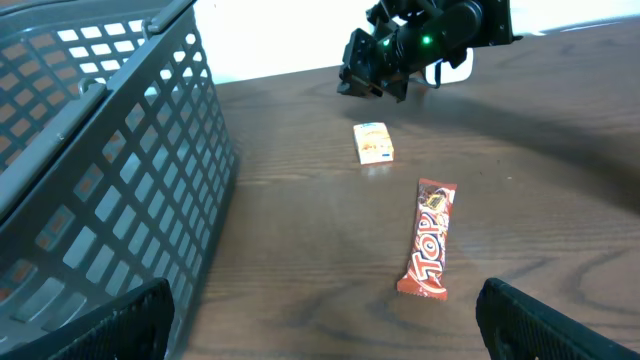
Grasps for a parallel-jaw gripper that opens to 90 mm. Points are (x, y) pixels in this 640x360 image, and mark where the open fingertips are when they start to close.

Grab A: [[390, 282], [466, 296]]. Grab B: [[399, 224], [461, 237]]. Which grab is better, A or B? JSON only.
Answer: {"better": "B", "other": "off_balance"}

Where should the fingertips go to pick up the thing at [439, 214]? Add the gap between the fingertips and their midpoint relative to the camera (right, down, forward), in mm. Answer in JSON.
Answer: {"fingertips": [[407, 229], [454, 237]], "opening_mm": 57, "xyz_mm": [136, 68, 410]}

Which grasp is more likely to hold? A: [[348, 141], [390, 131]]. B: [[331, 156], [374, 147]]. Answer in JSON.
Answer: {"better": "A", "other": "finger_hits_object"}

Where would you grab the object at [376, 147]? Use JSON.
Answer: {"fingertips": [[350, 148], [395, 142]]}

